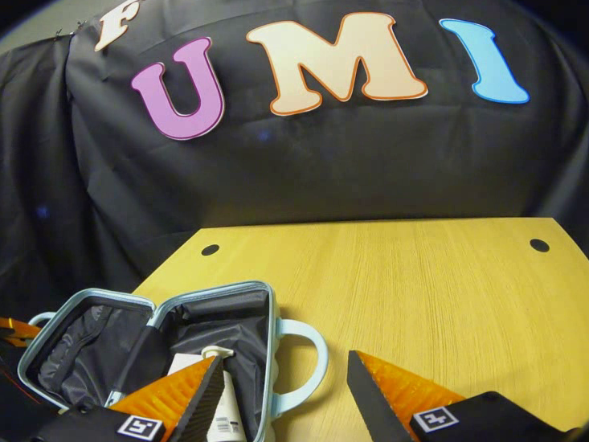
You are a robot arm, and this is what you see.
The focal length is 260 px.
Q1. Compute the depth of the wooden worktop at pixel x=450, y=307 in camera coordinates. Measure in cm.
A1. 35.3

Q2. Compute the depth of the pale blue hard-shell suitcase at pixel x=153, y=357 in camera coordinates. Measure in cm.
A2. 31.5

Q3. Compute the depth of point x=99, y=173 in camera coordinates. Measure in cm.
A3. 78.9

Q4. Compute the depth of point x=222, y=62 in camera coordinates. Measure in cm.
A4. 53.6

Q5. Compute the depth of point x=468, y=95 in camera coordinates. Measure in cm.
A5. 44.8

